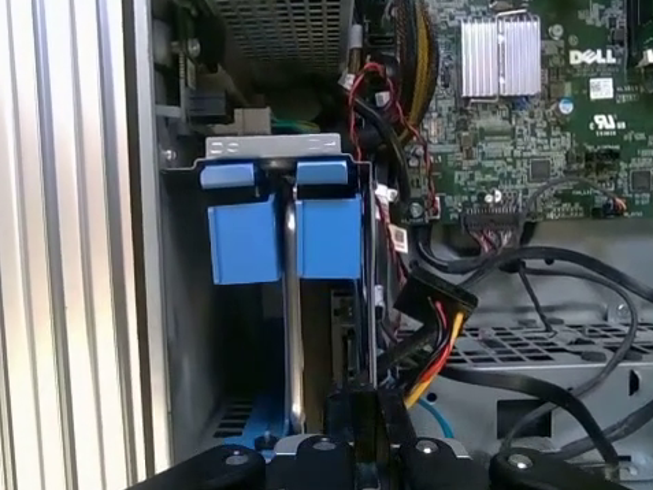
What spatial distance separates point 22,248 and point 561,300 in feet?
1.092

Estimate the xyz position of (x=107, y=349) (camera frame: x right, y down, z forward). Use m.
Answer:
(-0.137, 0.065, 0.335)

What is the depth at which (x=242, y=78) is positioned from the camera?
257 mm

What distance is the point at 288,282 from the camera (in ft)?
0.612

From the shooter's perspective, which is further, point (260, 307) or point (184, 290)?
point (260, 307)

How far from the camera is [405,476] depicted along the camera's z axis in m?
0.102

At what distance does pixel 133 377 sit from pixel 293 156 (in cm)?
22.3

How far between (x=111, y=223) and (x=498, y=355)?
237 millimetres

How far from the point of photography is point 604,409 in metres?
0.239

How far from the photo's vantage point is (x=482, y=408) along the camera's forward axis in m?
0.239

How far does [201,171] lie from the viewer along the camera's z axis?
175mm

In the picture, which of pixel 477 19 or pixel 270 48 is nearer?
pixel 270 48

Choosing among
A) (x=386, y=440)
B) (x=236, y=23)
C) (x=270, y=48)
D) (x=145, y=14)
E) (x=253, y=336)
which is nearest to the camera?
(x=386, y=440)

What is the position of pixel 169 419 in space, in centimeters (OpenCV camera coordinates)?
(-5.1, 5.7, 17.5)

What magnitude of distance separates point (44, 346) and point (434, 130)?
272 millimetres

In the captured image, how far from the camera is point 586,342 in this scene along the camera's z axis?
277 mm

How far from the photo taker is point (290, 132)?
0.244m

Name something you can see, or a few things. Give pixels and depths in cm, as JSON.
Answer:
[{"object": "perforated cage", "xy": [567, 344], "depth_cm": 27.7}, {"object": "disk", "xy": [255, 433], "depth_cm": 22.4}]
